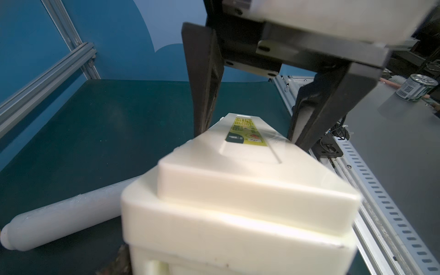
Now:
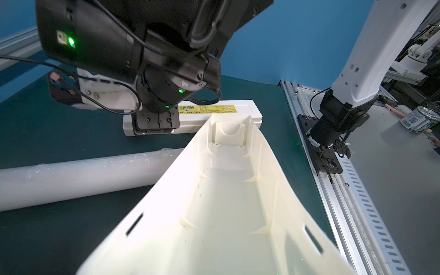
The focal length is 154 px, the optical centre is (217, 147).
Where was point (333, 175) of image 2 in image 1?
[334, 159]
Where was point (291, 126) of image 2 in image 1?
[287, 119]
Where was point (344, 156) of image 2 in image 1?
[342, 138]
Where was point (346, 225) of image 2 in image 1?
hidden
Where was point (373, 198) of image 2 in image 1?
[377, 175]
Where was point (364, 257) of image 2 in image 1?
[374, 233]
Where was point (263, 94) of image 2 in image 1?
[256, 93]
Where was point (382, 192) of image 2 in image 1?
[385, 167]
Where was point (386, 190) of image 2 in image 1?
[389, 164]
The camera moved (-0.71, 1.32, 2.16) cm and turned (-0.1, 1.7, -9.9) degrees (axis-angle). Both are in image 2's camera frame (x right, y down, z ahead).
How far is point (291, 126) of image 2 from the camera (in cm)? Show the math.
Same point in image 1: (287, 119)
Lens distortion: small
Corrected for the turn = (287, 119) rotated by (0.1, -1.7, 9.9) degrees = (285, 131)
Shift in x = 285 - 291 = -6 px, too small to triangulate
Estimated depth ≈ 44.4 cm
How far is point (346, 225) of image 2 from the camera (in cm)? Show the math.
Same point in image 1: hidden, so can't triangulate
Estimated depth ≈ 29.6 cm
